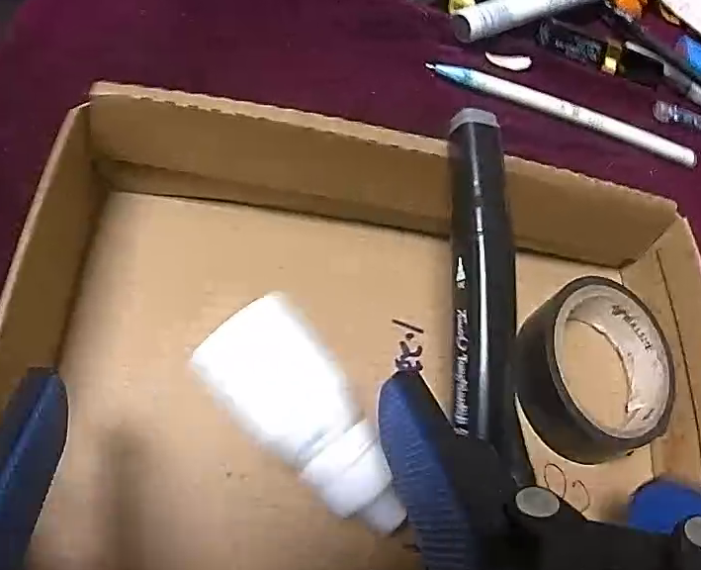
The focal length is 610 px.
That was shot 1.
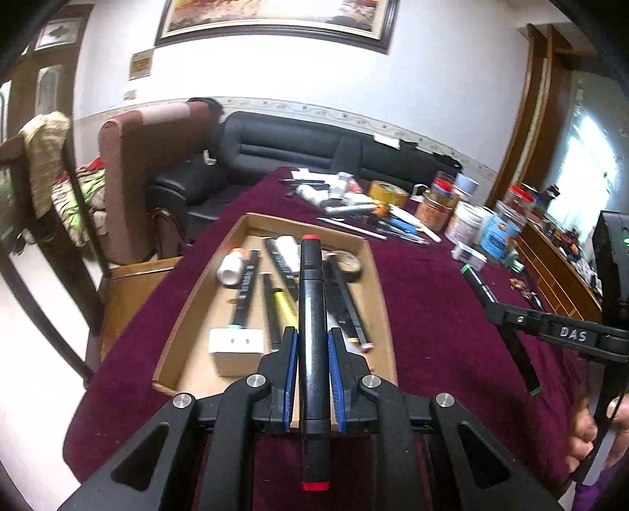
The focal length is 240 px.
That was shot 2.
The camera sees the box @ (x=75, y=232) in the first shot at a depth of 15.1 cm.
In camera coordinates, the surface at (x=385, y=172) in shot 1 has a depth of 17.2 cm.
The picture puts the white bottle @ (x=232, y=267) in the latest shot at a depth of 28.2 cm.
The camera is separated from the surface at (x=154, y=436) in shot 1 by 14.9 cm.
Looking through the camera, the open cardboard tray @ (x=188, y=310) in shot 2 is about 21.6 cm away.
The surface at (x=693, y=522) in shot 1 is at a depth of 7.9 cm.
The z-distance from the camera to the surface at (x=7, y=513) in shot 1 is 7.4 cm.
